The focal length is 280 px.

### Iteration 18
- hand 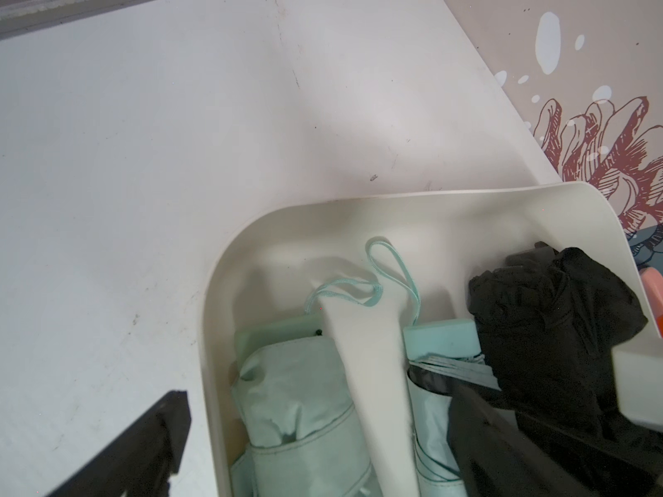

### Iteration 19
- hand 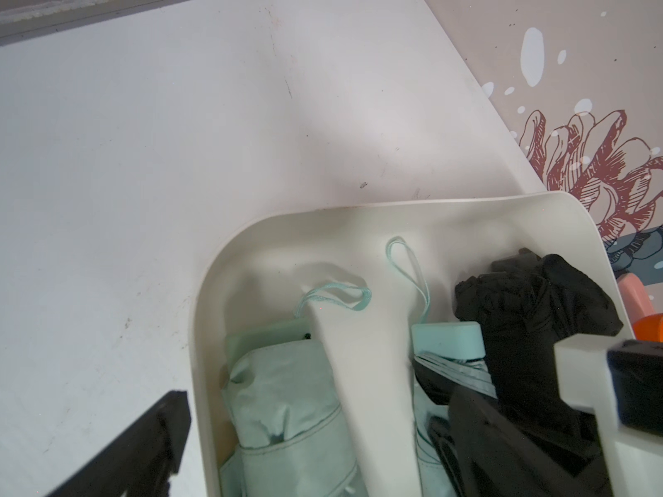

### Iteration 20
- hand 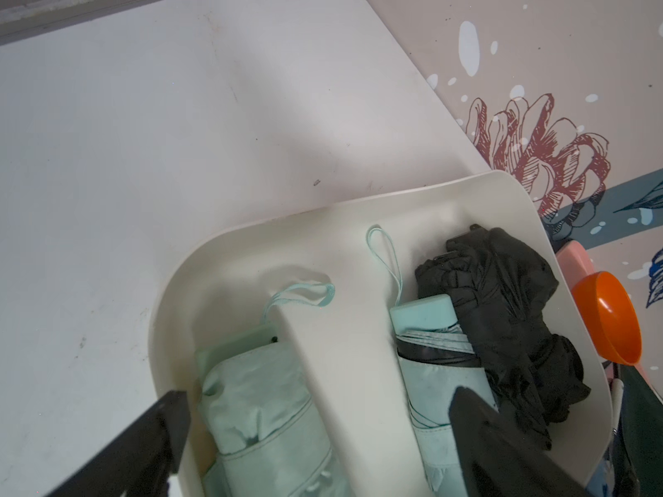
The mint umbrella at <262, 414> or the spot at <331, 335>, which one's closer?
the mint umbrella at <262, 414>
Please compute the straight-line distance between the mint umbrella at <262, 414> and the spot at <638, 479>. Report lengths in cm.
54.0 cm
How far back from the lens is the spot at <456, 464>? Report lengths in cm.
22.5 cm
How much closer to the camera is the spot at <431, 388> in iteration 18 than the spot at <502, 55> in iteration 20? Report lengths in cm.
19.5 cm
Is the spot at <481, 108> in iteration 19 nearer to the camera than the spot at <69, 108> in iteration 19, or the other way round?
the spot at <69, 108> in iteration 19
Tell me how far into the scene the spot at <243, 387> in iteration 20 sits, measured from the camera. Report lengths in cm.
15.0 cm
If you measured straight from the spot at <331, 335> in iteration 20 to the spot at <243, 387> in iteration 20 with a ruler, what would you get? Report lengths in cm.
9.9 cm
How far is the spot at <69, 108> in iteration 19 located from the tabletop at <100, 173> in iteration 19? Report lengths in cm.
4.4 cm
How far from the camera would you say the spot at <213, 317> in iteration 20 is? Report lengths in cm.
19.5 cm
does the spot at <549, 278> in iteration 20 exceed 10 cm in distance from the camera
yes
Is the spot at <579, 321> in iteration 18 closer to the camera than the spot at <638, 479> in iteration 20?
yes
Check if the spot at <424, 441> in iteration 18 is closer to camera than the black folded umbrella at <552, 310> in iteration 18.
yes
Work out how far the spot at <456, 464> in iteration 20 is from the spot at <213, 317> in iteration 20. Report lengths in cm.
21.4 cm
